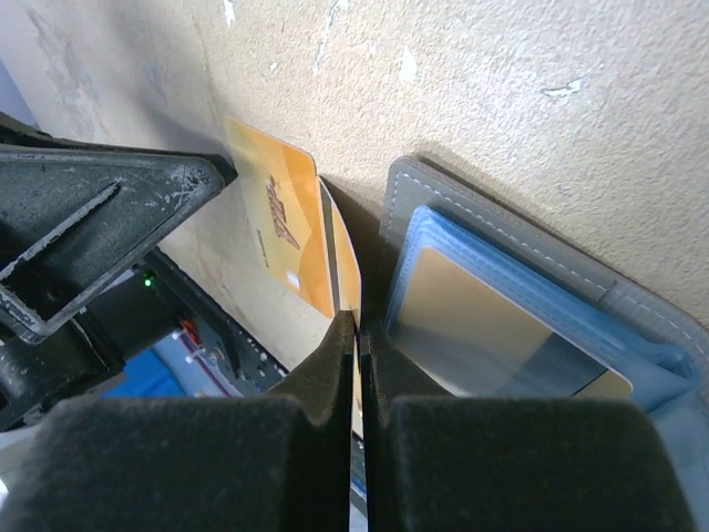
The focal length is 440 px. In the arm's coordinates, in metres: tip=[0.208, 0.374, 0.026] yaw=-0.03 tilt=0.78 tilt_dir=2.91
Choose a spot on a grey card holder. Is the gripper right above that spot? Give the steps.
Grey card holder: at (417, 183)
Going straight down, the gripper lands at: (377, 302)
Error right in the image ≈ 0.014 m
Error up in the image ≈ 0.056 m
Image right, in the arm's axes = (cos(yaw), sin(yaw)) = (cos(-0.03), sin(-0.03)) = (1.000, -0.030)
Image up, in the arm's axes = (-sin(yaw), cos(yaw)) = (0.030, 1.000)
Move = error right × image right + error up × image up = 0.014 × (1.000, -0.030) + 0.056 × (0.030, 1.000) = (0.016, 0.056) m
New position = tip + move = (0.208, 0.374) + (0.016, 0.056) = (0.224, 0.430) m
Distance to move = √(0.016² + 0.056²) = 0.058 m
Lined up (within 0.02 m)? 0.058 ≥ 0.02, so no
